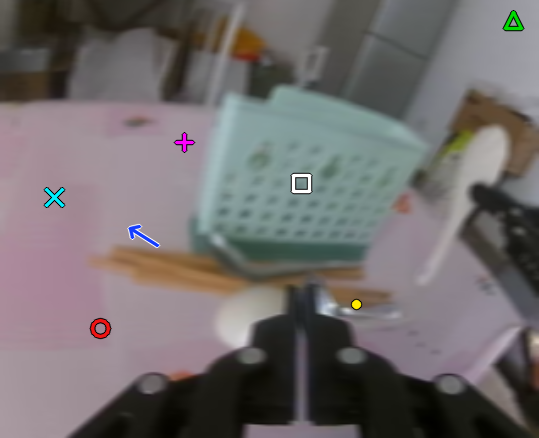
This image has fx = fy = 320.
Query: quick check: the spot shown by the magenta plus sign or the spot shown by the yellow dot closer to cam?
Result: The spot shown by the yellow dot
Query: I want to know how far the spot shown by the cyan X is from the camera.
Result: 10.1 inches
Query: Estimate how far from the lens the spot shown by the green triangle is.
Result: 49.8 inches
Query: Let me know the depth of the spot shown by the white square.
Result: 9.6 inches
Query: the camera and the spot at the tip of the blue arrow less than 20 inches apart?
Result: Yes
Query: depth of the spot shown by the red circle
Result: 7.3 inches
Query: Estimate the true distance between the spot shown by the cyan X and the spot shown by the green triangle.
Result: 93.2 inches
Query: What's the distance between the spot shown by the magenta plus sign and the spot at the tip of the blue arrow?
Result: 7.4 inches
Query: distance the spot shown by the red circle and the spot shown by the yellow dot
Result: 8.4 inches
